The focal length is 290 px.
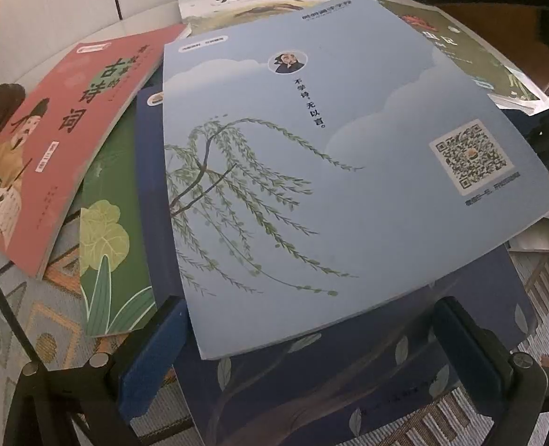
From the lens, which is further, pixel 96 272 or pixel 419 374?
pixel 96 272

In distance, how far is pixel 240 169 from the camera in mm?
127

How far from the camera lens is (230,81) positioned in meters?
0.151

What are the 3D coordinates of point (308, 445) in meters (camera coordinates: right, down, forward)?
(0.010, 0.089, 0.089)

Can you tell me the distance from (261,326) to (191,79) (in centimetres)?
14.4

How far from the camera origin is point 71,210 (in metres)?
0.144

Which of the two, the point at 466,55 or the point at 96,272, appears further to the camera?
the point at 466,55

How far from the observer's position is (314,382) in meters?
0.099

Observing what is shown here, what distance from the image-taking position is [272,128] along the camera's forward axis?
0.133m

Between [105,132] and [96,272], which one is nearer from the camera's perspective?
[96,272]

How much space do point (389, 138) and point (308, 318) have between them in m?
0.084

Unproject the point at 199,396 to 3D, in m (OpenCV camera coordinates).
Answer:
(-0.033, 0.071, 0.101)

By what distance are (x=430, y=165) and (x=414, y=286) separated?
0.051 metres

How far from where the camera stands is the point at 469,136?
10.1 centimetres

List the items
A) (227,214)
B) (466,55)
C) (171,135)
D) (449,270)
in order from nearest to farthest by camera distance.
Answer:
(449,270)
(227,214)
(171,135)
(466,55)

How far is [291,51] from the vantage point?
155 mm

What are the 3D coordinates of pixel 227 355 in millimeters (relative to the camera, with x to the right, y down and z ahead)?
(-19, 52, 104)

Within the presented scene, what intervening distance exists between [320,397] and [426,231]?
7.7 centimetres

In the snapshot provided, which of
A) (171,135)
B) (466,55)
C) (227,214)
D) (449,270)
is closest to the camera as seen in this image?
(449,270)

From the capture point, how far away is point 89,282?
0.403ft

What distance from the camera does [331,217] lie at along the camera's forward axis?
4.37 inches

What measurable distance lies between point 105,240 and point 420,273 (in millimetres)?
147

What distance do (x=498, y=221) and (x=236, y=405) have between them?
0.128 metres
